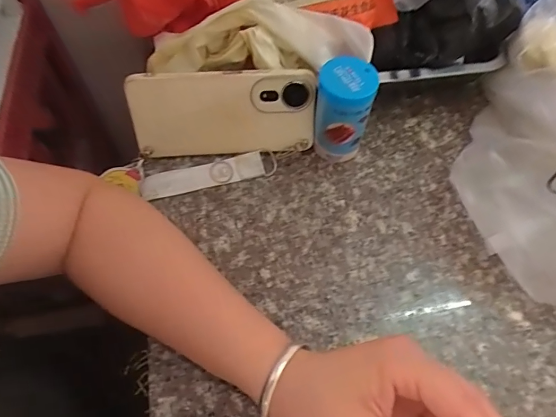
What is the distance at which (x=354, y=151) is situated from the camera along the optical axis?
397mm

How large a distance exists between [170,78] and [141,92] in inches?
1.10

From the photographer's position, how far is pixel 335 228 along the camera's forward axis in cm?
36.2

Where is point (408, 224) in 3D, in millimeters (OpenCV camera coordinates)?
(119, 14, 365)

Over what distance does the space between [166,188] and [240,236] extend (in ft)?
0.272

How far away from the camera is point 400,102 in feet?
1.435

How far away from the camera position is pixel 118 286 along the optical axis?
0.274 metres

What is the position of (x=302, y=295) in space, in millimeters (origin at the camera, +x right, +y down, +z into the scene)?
(20, 71, 331)

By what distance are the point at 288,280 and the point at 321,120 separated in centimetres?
14.5

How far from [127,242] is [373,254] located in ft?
0.652

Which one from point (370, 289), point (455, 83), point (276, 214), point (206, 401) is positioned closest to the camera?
point (206, 401)

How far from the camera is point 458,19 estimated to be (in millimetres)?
375

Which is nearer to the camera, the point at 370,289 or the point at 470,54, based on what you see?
the point at 370,289

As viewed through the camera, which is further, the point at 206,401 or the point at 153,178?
the point at 153,178

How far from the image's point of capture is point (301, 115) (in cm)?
37.3

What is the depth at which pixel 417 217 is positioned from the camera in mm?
369

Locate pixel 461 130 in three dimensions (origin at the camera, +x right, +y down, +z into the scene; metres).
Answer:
(0.193, -0.082, 0.420)

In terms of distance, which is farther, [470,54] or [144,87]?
[470,54]

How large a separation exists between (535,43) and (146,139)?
14.50 inches

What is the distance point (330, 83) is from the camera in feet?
1.116

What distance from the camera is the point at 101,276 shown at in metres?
0.276

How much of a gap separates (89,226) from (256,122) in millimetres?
172

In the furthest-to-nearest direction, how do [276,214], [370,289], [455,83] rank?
[455,83] > [276,214] > [370,289]
